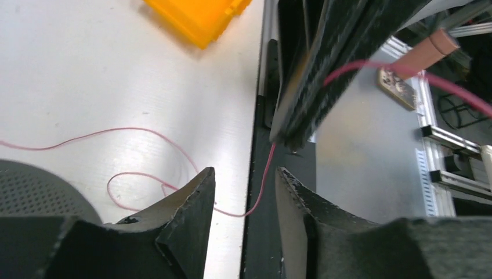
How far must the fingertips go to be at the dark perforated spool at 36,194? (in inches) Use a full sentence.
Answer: The dark perforated spool at 36,194 sits 7.9 in from the gripper's fingertips.
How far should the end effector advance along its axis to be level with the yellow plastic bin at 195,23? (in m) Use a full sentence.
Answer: Projected onto the approach axis, the distance from the fingertips to the yellow plastic bin at 195,23 comes to 0.300 m.
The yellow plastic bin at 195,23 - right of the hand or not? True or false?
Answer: false
